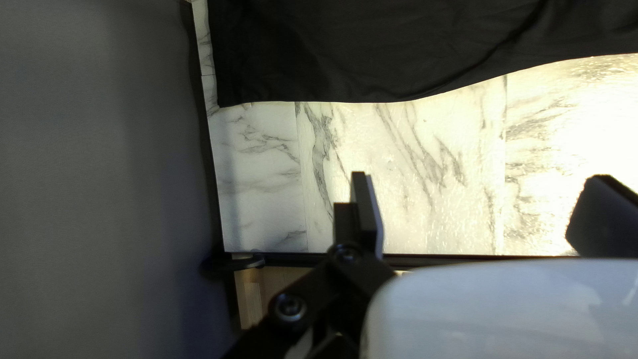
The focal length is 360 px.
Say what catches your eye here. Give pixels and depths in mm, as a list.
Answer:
- t-shirt [372,46]: 524 mm

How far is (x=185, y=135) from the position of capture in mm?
589

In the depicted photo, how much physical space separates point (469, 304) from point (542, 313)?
1.3cm

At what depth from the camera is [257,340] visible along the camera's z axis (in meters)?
0.087

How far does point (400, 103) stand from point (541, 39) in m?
0.193

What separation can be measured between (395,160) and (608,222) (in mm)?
427

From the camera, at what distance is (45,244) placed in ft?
1.224

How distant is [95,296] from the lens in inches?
16.94

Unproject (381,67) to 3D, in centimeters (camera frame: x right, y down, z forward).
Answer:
(8.9, -17.7, 52.7)

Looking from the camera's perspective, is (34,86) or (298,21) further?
(298,21)

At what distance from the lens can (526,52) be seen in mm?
475

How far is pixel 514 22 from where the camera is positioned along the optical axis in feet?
1.560

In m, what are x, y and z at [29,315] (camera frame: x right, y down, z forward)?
(-0.291, 0.127, 0.357)

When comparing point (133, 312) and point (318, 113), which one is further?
point (318, 113)

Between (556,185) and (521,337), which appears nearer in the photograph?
(521,337)

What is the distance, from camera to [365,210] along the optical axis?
0.115 meters

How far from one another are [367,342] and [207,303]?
2.093ft

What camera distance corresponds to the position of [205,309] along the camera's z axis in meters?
0.642
